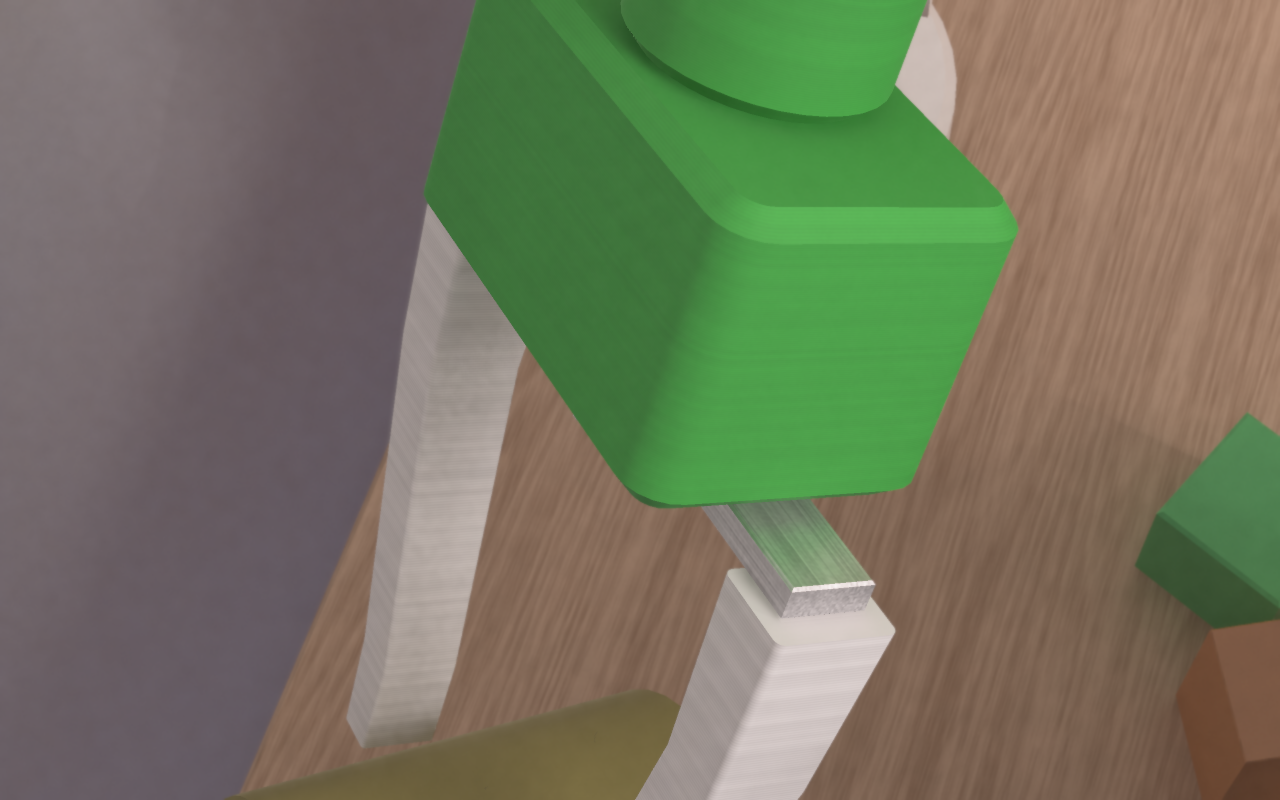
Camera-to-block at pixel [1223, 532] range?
0.753 m
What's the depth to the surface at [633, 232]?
0.368 m
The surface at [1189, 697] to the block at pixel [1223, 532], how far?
0.051 m
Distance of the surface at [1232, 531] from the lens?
0.754 m
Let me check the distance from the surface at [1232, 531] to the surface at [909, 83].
0.186 m
